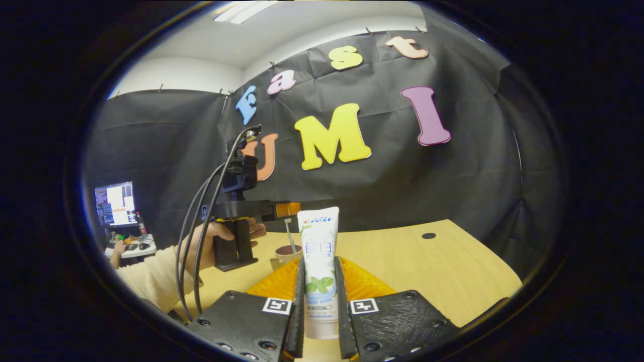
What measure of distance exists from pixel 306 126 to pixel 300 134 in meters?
0.058

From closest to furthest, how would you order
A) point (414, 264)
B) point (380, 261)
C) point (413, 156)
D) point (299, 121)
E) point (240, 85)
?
1. point (414, 264)
2. point (380, 261)
3. point (413, 156)
4. point (299, 121)
5. point (240, 85)

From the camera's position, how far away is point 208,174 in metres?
1.038

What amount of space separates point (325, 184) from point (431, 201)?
1.605 feet

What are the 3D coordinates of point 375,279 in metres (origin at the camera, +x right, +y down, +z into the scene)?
(0.037, 0.075, 0.091)

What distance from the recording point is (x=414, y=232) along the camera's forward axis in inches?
19.93

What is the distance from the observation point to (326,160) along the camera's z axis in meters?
0.761

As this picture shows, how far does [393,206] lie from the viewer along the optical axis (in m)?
0.631

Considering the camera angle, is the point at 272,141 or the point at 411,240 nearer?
the point at 411,240

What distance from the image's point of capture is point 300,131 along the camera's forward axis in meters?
0.829

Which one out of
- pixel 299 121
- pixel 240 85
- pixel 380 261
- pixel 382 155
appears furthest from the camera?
pixel 240 85

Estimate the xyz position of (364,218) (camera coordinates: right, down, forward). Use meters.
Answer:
(0.180, 0.166, 0.686)

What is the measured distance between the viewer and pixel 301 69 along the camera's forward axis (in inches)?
33.16

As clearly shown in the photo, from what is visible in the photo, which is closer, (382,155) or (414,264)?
(414,264)

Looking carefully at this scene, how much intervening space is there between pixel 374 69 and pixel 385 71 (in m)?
0.070

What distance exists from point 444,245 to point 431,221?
0.810 feet

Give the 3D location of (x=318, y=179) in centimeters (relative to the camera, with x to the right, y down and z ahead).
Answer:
(-2.4, -3.0, 77.3)

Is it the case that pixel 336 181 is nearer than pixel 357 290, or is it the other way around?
pixel 357 290

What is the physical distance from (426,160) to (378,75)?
0.559 m

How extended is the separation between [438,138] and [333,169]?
49.6 cm

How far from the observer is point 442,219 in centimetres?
53.3

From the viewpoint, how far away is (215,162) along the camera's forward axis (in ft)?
3.600

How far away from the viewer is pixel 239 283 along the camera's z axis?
0.312 meters
